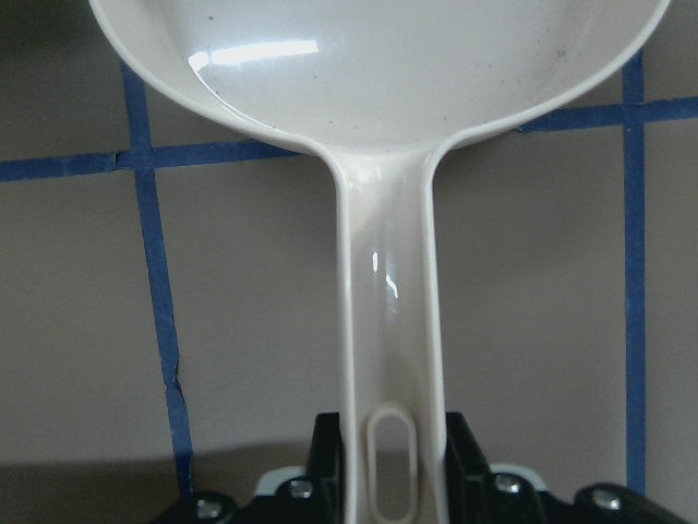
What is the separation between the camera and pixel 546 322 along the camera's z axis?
0.254 meters

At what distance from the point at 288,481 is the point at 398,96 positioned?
170mm

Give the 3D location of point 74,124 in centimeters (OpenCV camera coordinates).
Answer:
(-13.4, -6.6, 24.5)

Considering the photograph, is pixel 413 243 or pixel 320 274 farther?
pixel 320 274

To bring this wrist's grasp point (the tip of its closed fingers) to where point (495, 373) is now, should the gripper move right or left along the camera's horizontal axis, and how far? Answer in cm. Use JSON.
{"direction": "right", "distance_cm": 6.2}

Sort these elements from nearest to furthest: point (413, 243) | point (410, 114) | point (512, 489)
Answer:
point (512, 489), point (413, 243), point (410, 114)

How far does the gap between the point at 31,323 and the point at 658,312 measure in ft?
1.037

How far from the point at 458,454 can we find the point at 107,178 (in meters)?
0.210

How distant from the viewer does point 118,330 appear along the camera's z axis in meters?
0.257

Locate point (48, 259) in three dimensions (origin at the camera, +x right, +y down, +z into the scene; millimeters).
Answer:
(-151, -1, 253)

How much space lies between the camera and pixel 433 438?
13.4 centimetres

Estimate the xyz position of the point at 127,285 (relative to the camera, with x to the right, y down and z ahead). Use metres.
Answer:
(-0.112, 0.012, 0.254)

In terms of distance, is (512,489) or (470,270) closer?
(512,489)

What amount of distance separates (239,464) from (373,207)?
0.176m

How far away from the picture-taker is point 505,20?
0.223 metres

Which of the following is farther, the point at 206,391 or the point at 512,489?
the point at 206,391

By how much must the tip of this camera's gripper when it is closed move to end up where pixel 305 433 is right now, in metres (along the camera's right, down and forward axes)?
(-0.035, 0.031, 0.102)

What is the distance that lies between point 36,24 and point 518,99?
22.7 centimetres

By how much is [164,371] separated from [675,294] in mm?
260

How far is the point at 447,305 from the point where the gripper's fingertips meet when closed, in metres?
0.107

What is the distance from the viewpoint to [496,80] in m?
0.224

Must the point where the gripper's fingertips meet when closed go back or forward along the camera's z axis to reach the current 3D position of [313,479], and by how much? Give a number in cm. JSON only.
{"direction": "back", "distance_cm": 4.5}

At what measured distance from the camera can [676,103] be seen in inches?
9.43

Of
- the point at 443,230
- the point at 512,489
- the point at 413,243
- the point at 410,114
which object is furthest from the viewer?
the point at 443,230

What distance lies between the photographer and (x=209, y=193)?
9.76 inches

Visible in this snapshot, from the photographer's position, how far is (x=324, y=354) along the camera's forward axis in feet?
0.843

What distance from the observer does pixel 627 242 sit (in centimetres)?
24.8
